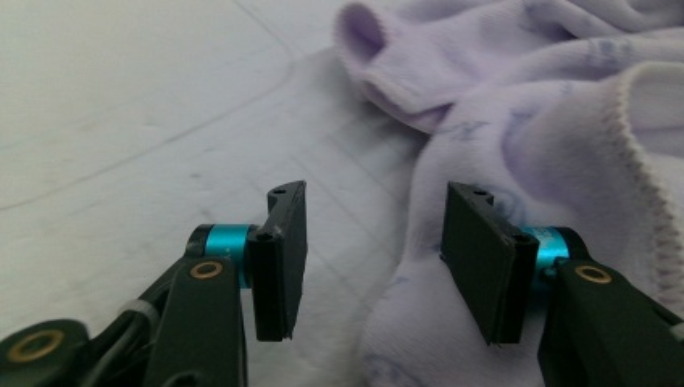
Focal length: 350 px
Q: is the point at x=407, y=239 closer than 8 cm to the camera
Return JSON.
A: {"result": false}
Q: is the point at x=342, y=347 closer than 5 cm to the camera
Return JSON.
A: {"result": false}
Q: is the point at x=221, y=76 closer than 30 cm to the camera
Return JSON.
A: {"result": true}
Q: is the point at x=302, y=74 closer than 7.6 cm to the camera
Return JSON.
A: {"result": false}
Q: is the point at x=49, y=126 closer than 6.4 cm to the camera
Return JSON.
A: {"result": false}
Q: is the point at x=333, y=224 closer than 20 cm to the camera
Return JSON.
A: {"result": true}
